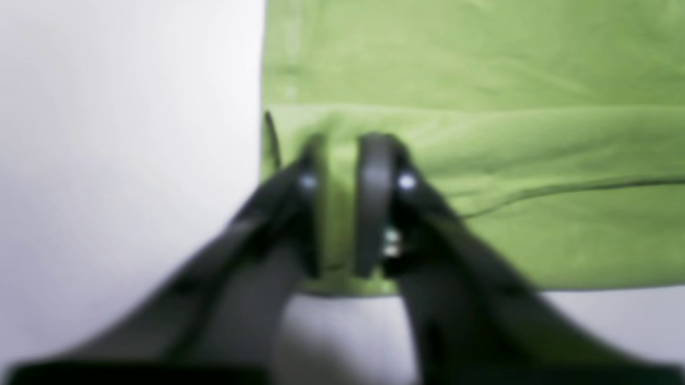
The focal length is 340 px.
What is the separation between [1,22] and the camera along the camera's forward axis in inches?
7.09

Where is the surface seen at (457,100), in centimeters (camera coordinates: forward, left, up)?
(18.8, -6.4, 5.2)

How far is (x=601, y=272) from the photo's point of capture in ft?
0.62

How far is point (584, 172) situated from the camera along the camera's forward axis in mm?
183

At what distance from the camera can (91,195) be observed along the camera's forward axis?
7.30 inches

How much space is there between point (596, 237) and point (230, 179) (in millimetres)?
205

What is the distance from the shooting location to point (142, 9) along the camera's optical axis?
180 mm

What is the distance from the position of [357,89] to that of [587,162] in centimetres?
13.2

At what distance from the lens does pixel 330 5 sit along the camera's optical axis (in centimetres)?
18.3

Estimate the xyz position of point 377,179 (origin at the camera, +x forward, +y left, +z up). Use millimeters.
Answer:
(95, -10, 4)

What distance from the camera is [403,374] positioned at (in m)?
0.20

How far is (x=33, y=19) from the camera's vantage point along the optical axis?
18.0 cm

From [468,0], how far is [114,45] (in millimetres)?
194

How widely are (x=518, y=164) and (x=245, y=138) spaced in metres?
0.15
